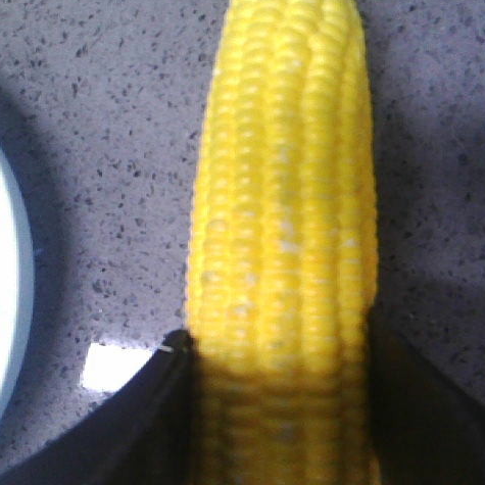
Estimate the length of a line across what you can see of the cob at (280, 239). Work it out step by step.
Real span ≈ 4.3 cm
Endpoints: (190, 239), (375, 239)
Span in the image = 375 - 190 = 185 px
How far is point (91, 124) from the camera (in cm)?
17.0
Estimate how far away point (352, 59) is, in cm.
12.1
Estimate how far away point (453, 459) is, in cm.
6.5
